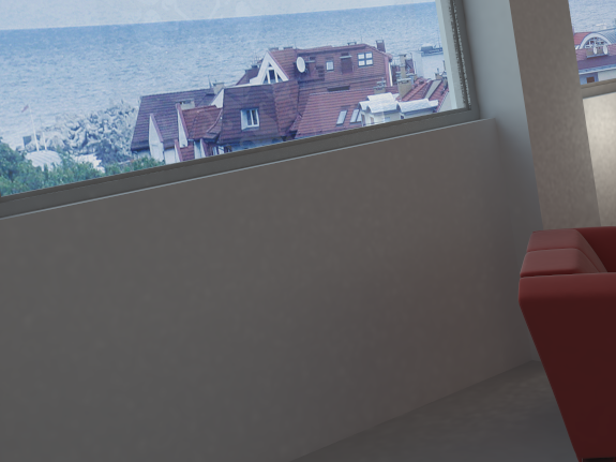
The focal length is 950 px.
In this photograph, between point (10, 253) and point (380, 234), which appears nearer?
point (10, 253)

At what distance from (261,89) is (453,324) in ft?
4.62

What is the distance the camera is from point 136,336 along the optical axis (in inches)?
140

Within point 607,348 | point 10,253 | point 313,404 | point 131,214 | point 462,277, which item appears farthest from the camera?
point 462,277

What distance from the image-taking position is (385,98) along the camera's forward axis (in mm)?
4318

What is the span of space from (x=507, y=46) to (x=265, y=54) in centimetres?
118

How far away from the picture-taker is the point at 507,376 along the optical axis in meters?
4.50

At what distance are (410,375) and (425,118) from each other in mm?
1184

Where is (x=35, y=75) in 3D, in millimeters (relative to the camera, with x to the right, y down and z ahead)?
(-990, -565, 3437)

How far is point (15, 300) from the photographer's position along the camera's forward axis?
10.8 ft

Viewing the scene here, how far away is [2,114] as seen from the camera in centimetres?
338

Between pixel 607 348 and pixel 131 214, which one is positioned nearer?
pixel 607 348

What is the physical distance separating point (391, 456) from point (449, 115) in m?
1.63

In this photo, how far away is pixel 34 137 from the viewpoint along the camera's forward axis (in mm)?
3442

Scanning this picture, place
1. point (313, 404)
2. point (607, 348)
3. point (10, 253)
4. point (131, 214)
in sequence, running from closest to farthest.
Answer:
point (607, 348), point (10, 253), point (131, 214), point (313, 404)

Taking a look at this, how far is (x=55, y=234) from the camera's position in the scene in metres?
3.36

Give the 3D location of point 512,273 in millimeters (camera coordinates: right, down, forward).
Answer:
(989, 206, 4605)

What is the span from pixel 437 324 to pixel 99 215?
5.53 ft

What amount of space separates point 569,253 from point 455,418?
1.02m

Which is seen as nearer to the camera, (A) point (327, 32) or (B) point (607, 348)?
(B) point (607, 348)

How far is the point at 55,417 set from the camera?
3.39 m

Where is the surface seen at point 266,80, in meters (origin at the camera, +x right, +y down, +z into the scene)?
(-0.18, -0.63, 3.97)

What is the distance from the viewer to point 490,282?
452 centimetres
